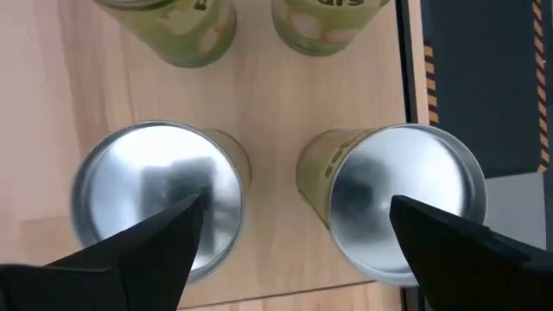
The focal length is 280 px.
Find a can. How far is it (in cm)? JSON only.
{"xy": [162, 161], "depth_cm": 11.1}
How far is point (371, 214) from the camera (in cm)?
12.0
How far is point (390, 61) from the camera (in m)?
0.209
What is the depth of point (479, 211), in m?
0.120
